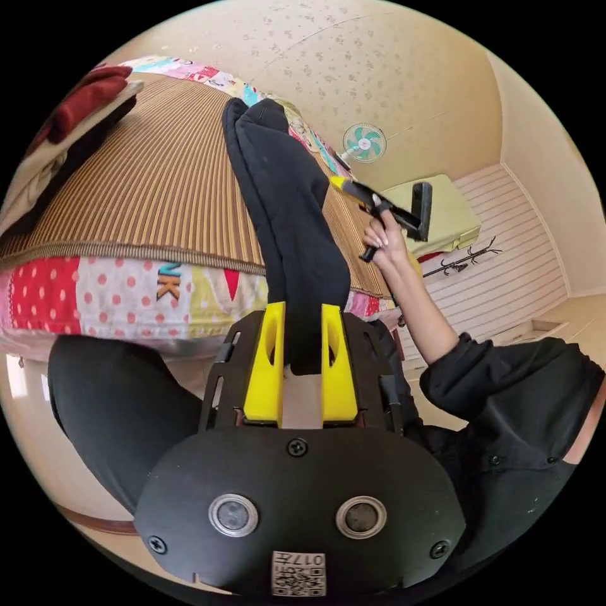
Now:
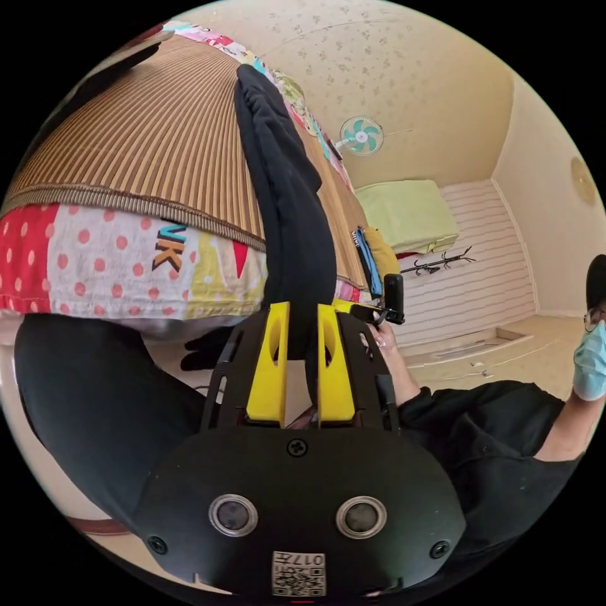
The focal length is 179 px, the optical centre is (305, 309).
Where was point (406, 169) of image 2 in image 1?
[416, 168]
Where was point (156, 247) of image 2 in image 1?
[158, 283]
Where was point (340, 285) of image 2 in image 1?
[352, 296]
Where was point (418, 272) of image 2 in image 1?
[446, 272]
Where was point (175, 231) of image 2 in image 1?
[171, 268]
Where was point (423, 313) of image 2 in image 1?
[456, 314]
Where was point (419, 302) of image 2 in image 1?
[451, 303]
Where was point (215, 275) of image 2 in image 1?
[210, 300]
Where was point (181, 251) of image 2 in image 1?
[178, 284]
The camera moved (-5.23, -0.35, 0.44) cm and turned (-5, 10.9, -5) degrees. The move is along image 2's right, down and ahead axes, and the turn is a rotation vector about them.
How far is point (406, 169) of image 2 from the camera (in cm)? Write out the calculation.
In image 1: (416, 168)
Lens distortion: too large to triangulate
Estimated depth ≈ 161.2 cm
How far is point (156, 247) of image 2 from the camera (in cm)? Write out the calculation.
In image 1: (158, 283)
Lens distortion: too large to triangulate
Estimated depth ≈ 10.3 cm
